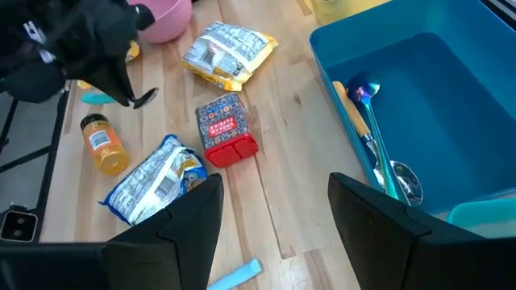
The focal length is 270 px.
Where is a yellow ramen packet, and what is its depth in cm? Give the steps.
Location: (231, 48)
Endpoints: (206, 79), (247, 29)
Apparent size = sqrt((247 - 206)^2 + (79 - 29)^2) = 65 px
Physical size: about 10.5 cm
Depth = focal length * physical size / apparent size = 270 * 10.5 / 65 = 43.6 cm
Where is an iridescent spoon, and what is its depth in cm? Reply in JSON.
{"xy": [364, 83], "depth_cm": 34.6}
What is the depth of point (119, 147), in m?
0.404
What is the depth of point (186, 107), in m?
0.441
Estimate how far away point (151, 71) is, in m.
0.516
